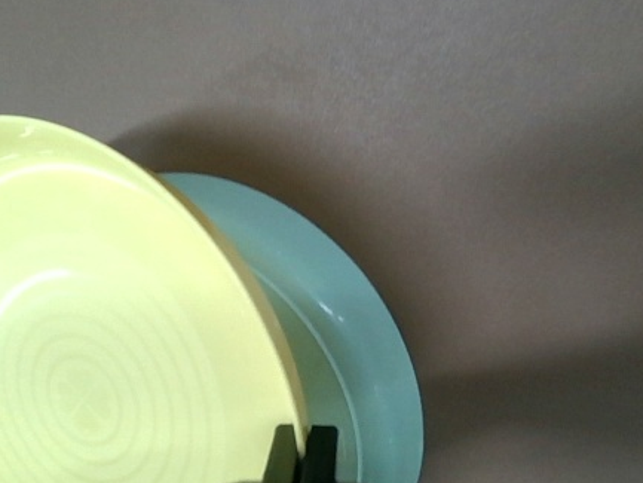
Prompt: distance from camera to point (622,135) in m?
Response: 0.155

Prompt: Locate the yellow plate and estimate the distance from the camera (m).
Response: (63,355), 0.190 m

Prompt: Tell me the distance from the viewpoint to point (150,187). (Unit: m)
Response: 0.152

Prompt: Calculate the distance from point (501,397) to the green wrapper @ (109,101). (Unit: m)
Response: not found

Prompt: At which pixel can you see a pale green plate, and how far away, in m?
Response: (352,347), 0.192 m

